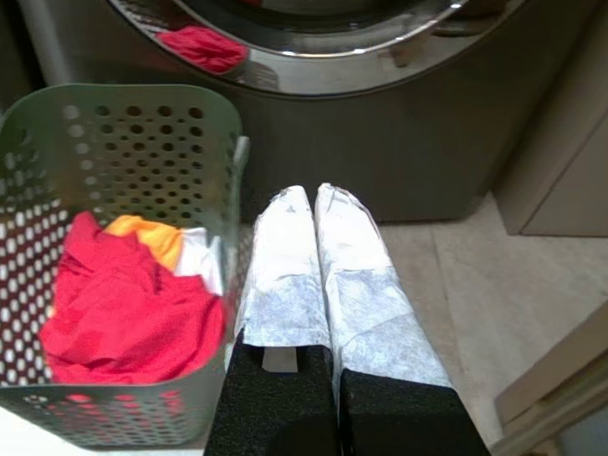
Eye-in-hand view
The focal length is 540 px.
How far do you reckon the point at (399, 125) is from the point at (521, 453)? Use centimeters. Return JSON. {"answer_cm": 42.0}
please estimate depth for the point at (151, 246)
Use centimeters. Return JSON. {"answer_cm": 77.3}
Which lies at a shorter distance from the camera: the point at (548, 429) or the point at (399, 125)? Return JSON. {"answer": "point at (548, 429)"}
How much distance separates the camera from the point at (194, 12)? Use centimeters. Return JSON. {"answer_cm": 56.9}
